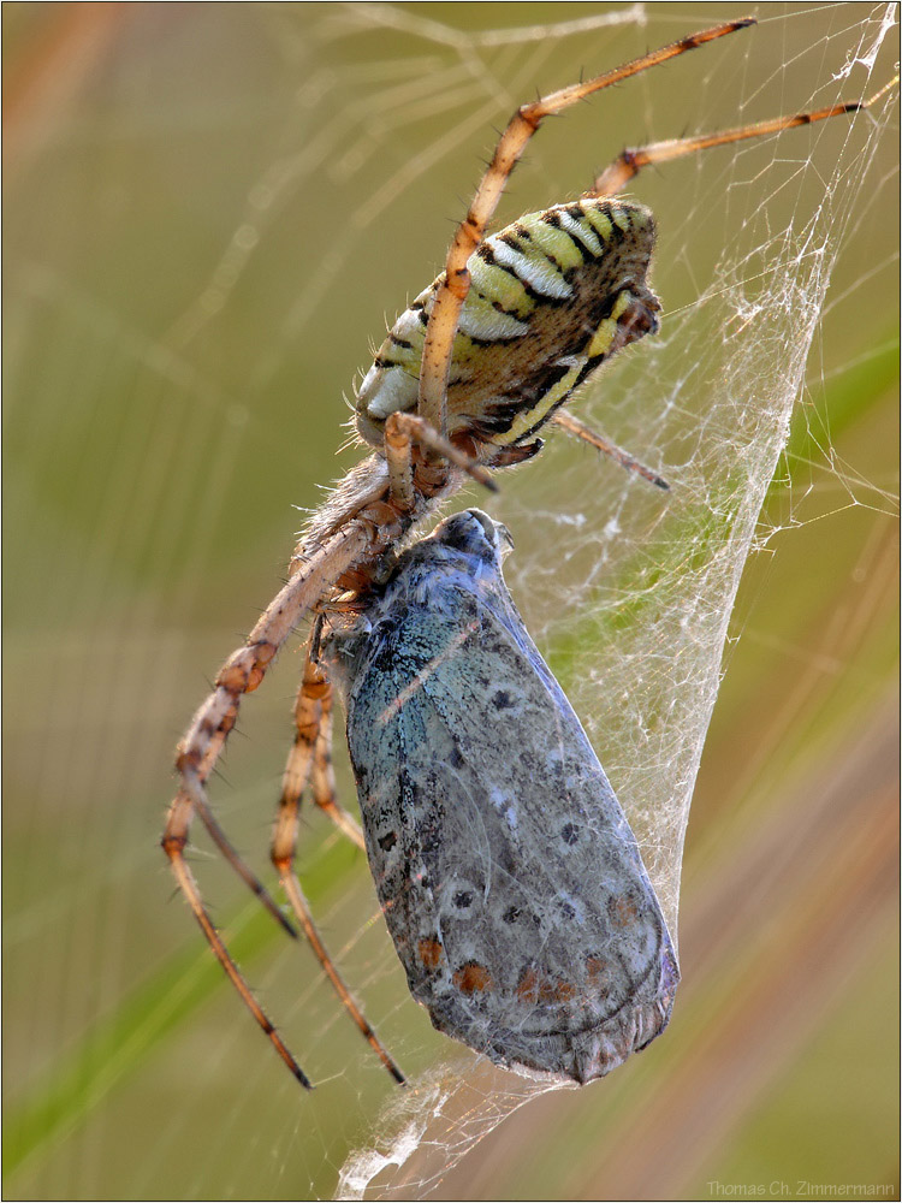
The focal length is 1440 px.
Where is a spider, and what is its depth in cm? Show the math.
Pixel: (437, 443)
Edge pixels: (199, 919), (725, 24)
Span in the image = √((725 − 199)² + (919 − 24)²) = 1038 px
Real span ≈ 3.3 cm
Depth = focal length × real span ÷ span in the image = 1440 × 3.3 ÷ 1038 = 4.6 cm
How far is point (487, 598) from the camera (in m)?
0.043
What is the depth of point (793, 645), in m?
0.046
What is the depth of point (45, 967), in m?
0.065
